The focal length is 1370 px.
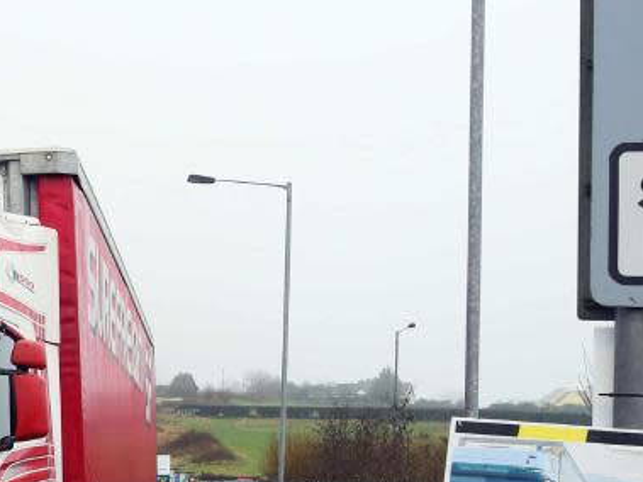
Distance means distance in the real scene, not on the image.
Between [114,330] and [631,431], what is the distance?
1113 cm

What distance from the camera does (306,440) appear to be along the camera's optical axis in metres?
45.9

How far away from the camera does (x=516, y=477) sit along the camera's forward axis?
404 cm

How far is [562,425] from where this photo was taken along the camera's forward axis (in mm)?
4009

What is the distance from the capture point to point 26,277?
33.8 ft

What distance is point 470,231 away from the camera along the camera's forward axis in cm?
1461

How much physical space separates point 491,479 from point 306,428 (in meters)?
44.1

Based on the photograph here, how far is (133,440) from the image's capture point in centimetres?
1696

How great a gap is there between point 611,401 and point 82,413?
7.94 m

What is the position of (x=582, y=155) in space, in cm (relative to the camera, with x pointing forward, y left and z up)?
(386, -73, 24)

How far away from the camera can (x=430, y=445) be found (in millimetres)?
35651

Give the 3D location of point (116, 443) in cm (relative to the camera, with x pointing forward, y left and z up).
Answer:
(1428, 217, -214)

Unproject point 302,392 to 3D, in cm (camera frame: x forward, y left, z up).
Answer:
(6920, 96, -774)

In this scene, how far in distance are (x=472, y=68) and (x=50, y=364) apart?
19.8 ft

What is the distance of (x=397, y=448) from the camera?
36.0 meters

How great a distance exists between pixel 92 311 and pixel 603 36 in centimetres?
884

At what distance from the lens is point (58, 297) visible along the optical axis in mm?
11068

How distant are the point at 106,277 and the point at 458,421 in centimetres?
978
